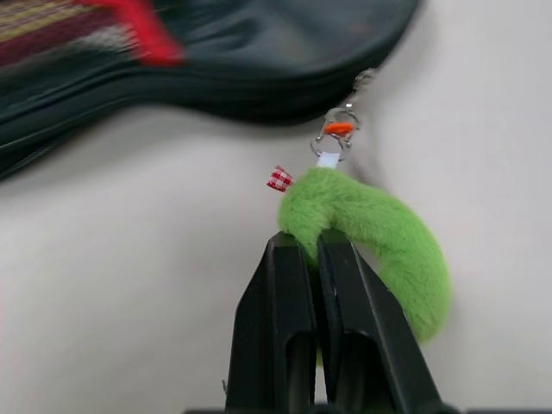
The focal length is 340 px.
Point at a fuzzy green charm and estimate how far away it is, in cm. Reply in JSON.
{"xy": [324, 200], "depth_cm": 9.4}
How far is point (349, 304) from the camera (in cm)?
6.4
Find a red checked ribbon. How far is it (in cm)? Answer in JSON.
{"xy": [280, 180], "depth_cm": 13.0}
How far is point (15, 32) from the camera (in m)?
0.14
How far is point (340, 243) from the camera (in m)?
0.08
